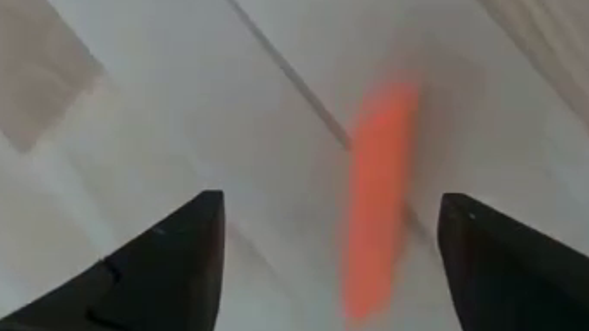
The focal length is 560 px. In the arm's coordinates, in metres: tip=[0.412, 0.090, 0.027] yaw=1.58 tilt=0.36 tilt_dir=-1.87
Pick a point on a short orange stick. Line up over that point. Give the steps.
Short orange stick: at (379, 221)
Spot straight below the gripper: (369, 157)
Gap right in the picture ~ 0.003 m
Gap up in the picture ~ -0.017 m
Picture right, in the arm's axes = (cos(yaw), sin(yaw)) = (cos(1.58), sin(1.58)) = (-0.009, 1.000)
Picture up, in the arm's axes = (-sin(yaw), cos(yaw)) = (-1.000, -0.009)
Move = gap right * picture right + gap up * picture up = 0.003 * (-0.009, 1.000) + (-0.017) * (-1.000, -0.009) = (0.017, 0.003) m
Target = tip + move = (0.412, 0.090) + (0.017, 0.003) = (0.429, 0.093) m
Distance to move = sqrt(0.017**2 + 0.003**2) = 0.017 m
Already lined up (within 0.02 m)? 0.017 < 0.02, so yes
